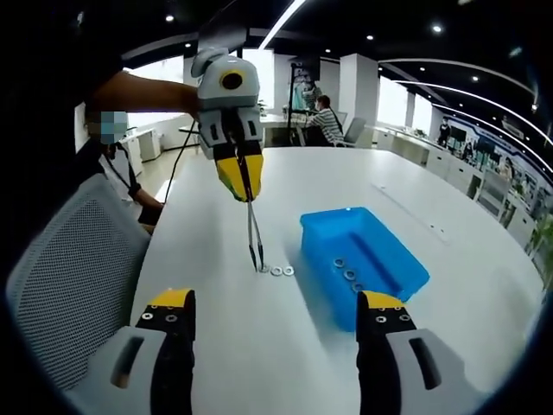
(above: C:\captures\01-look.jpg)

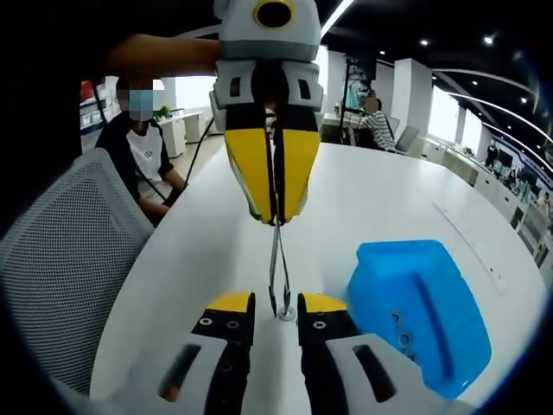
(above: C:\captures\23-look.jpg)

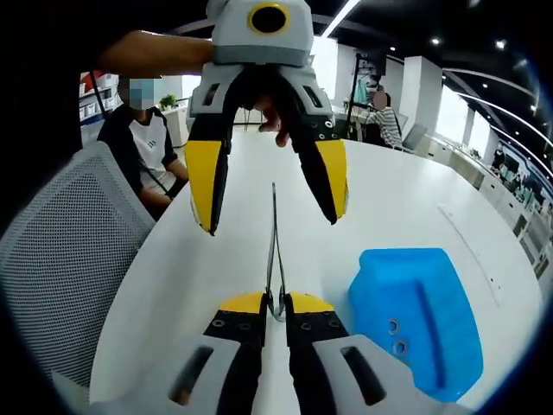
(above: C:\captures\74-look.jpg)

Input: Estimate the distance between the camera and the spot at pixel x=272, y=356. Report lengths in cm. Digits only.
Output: 11.5
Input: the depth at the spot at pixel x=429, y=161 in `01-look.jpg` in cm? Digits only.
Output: 177.9
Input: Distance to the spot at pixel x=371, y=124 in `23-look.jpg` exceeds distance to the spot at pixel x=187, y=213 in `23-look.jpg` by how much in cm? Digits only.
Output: 157.3
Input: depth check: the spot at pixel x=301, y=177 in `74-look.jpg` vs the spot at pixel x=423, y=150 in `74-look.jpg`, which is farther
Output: spot at pixel x=423, y=150 in `74-look.jpg`
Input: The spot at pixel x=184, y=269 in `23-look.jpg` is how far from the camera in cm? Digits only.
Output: 18.1
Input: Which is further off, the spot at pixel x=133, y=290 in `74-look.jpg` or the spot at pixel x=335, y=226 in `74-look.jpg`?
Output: spot at pixel x=335, y=226 in `74-look.jpg`
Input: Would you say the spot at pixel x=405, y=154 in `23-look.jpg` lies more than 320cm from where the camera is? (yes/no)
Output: No.
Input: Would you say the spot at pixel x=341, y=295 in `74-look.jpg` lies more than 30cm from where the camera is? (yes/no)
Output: No.
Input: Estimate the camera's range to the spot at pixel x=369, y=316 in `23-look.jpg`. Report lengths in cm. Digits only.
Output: 11.8
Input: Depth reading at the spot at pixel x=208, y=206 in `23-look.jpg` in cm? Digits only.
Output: 28.9
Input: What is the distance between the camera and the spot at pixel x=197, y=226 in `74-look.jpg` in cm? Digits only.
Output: 23.5
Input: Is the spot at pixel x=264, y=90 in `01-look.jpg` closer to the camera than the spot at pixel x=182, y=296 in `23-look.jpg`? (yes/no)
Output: No.
